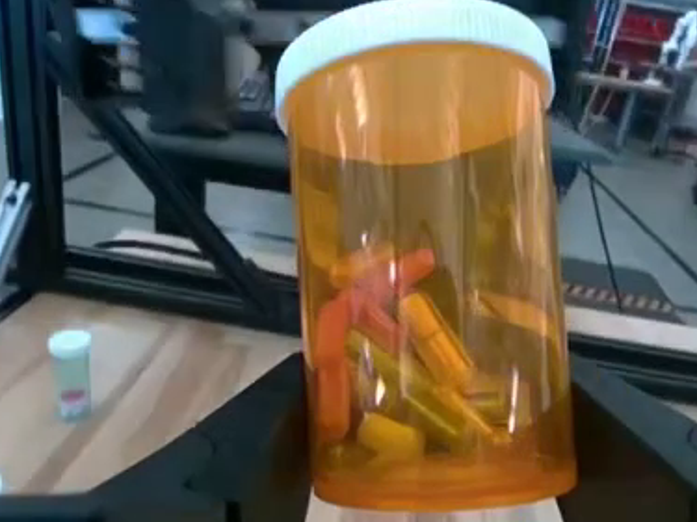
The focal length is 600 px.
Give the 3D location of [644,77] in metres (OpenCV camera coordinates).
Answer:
(2.324, -1.445, 4.681)

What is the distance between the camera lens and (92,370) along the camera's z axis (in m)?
0.490

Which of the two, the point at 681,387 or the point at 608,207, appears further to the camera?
the point at 608,207

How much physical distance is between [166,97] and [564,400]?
171 mm

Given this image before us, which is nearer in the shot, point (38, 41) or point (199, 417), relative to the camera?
point (199, 417)

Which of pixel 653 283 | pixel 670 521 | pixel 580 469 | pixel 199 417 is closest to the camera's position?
pixel 670 521

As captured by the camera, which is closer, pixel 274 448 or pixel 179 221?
pixel 274 448

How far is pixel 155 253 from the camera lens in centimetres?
67.9

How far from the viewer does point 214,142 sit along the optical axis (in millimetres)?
957

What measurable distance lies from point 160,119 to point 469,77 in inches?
6.02

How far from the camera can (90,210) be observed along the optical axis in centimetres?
285.9

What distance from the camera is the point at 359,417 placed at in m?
0.083

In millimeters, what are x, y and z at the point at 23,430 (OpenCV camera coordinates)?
(-224, 117, 418)

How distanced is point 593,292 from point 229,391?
103.87 inches

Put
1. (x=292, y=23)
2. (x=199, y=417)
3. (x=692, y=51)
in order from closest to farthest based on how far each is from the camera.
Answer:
1. (x=292, y=23)
2. (x=199, y=417)
3. (x=692, y=51)

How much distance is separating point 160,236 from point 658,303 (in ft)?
8.833

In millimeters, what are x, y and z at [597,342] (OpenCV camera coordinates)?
(256, 84, 609)

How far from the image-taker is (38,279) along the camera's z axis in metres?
0.585

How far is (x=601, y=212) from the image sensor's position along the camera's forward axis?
3995mm

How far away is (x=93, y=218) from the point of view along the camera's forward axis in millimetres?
2802

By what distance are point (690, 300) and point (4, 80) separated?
3.122m

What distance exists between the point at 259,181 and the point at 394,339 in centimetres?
88.7

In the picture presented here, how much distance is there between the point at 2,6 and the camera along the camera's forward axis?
1.598 feet
